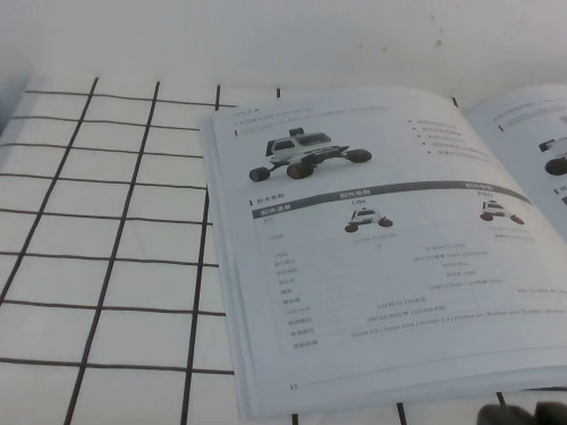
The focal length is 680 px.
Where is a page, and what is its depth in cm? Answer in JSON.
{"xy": [389, 261], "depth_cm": 36.4}
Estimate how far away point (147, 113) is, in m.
0.506
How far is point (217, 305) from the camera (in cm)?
34.7
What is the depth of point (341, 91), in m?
0.523
